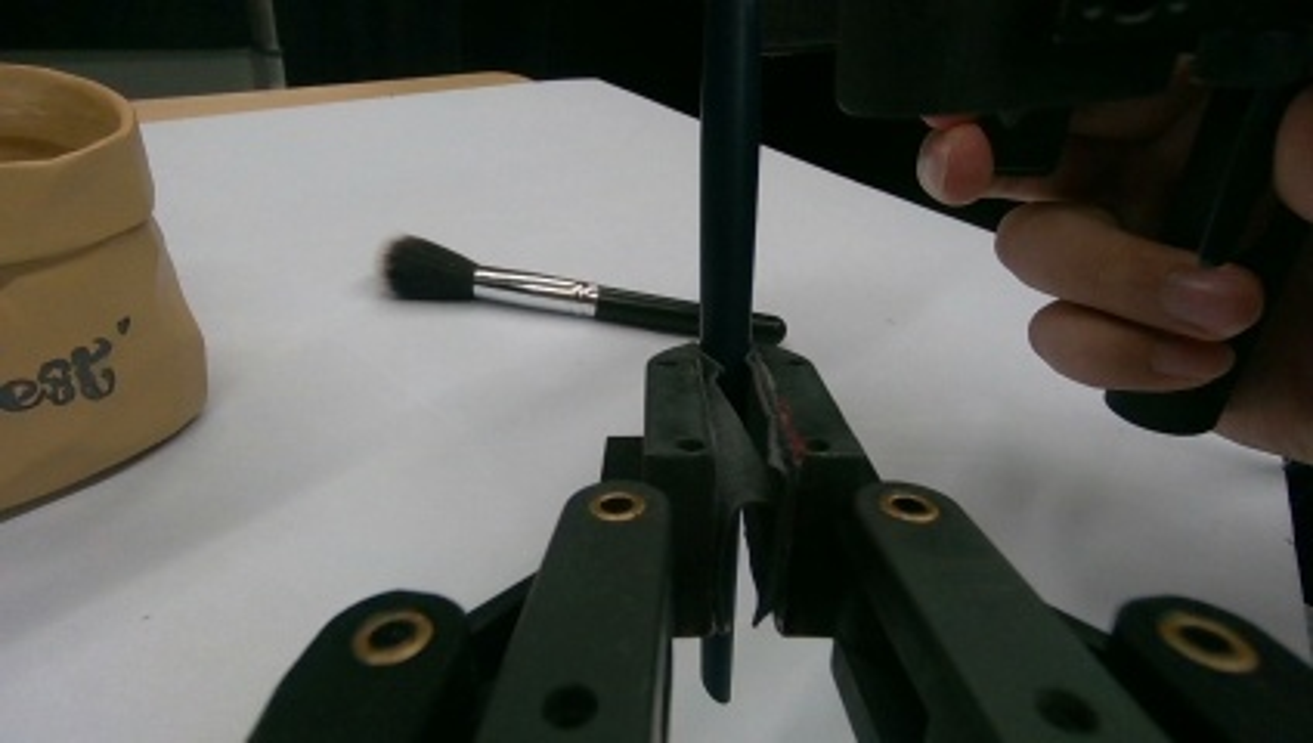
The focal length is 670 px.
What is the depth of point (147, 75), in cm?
133.2
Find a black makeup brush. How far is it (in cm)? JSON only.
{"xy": [431, 270], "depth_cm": 24.0}
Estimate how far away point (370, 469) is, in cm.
17.8
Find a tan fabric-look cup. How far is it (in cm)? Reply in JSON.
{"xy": [103, 348], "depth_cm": 14.4}
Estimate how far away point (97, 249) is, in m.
0.138
